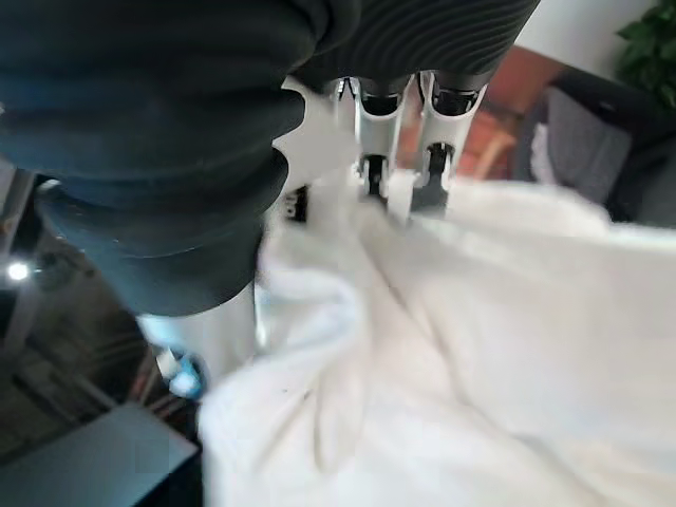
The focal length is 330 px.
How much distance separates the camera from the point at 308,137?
0.284 ft

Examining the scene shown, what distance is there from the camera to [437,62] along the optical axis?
0.07m

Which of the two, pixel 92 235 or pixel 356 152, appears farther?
pixel 356 152

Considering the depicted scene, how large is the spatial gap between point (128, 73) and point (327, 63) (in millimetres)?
46

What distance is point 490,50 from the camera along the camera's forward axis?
0.07 metres

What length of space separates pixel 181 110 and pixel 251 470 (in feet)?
0.31

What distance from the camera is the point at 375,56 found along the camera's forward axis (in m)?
0.07

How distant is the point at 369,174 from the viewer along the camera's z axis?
0.464 ft

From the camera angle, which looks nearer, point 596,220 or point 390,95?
point 390,95

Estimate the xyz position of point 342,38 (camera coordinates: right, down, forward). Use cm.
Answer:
(0.4, -4.1, 6.0)

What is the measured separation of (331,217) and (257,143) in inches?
2.56

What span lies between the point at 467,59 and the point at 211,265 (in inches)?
2.76

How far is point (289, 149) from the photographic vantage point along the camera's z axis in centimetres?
8.5

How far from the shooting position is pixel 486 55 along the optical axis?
0.07 m

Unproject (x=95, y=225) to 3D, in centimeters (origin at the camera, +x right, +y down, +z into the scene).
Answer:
(-3.8, -0.7, 5.6)

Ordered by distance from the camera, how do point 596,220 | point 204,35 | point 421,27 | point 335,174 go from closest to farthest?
point 204,35 < point 421,27 < point 335,174 < point 596,220

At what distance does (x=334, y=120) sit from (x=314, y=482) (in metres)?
0.11

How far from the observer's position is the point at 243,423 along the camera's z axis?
0.10 m

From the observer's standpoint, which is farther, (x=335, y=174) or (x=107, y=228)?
(x=335, y=174)

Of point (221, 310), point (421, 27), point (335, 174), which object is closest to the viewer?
point (421, 27)

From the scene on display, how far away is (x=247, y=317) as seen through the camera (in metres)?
0.10

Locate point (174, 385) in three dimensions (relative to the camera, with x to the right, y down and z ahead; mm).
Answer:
(-40, 31, 90)

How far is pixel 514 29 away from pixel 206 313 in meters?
0.09
